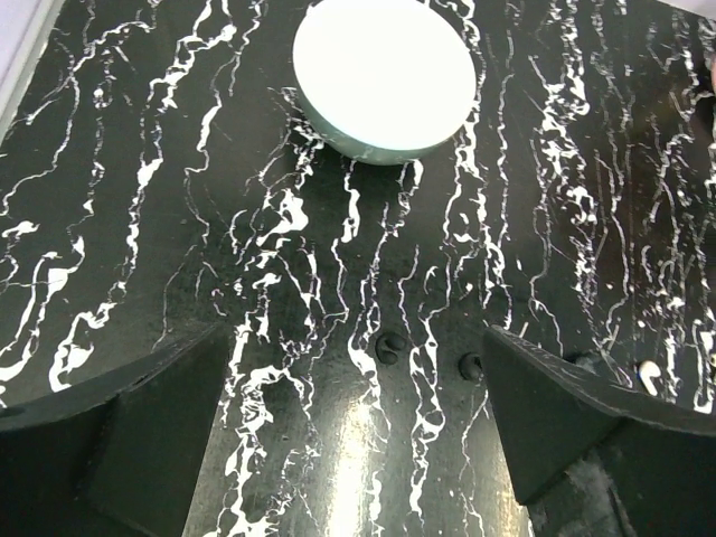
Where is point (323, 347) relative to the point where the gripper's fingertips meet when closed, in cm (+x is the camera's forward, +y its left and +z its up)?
(21.1, 2.8, -4.2)

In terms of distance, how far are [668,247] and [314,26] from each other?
42.6 cm

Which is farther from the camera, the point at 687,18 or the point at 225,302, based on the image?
the point at 687,18

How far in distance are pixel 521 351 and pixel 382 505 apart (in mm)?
280

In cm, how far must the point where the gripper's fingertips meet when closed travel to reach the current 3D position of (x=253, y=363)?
21.9

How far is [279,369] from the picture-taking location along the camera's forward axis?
0.348 m

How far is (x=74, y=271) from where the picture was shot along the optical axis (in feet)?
1.091

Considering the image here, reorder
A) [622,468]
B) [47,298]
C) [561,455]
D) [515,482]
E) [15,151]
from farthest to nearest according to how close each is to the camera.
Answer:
[15,151] → [47,298] → [515,482] → [561,455] → [622,468]

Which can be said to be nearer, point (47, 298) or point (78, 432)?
point (78, 432)

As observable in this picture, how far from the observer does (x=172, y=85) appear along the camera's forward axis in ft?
1.276

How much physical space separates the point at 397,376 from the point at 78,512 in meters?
0.310

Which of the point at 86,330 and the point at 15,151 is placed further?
the point at 15,151

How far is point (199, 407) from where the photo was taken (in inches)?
4.78

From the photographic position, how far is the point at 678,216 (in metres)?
0.482

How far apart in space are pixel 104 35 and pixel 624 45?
58.0 centimetres

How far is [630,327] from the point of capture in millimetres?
431

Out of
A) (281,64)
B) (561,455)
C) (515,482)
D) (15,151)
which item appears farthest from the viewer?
(281,64)

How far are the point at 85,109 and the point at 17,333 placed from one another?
192 millimetres

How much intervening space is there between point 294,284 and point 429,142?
0.522ft

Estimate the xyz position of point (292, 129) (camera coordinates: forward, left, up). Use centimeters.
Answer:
(40.4, 6.2, 13.3)

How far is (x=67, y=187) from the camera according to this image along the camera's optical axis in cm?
34.7

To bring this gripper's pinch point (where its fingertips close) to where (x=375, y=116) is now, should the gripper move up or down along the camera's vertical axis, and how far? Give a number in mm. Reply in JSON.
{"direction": "up", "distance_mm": 141}

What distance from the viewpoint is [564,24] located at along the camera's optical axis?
1.704 feet

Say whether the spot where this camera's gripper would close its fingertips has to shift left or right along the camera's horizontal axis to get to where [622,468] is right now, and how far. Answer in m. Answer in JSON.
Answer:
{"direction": "right", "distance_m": 0.044}

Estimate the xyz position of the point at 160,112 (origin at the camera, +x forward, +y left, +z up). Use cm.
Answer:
(38.0, 17.5, 14.1)

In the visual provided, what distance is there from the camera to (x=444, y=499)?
35.1cm

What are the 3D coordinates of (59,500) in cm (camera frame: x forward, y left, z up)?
(6.7, 4.6, -3.5)
